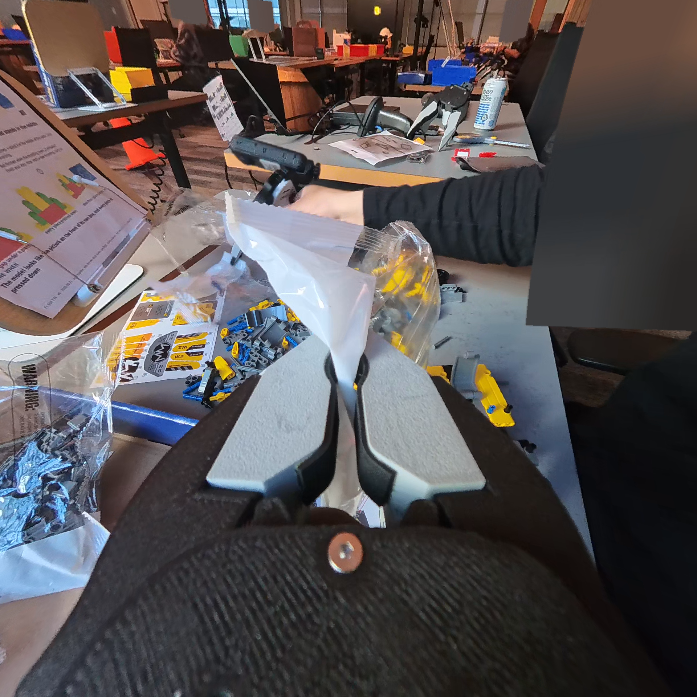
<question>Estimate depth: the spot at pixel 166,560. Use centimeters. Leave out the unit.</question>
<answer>5.2</answer>
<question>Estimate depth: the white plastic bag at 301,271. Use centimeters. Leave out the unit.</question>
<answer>9.7</answer>
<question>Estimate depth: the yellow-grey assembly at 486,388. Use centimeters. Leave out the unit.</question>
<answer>29.5</answer>
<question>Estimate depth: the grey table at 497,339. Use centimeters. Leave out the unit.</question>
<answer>39.6</answer>
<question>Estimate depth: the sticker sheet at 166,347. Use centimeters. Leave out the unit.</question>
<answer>37.8</answer>
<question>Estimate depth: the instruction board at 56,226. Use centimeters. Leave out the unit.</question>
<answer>34.5</answer>
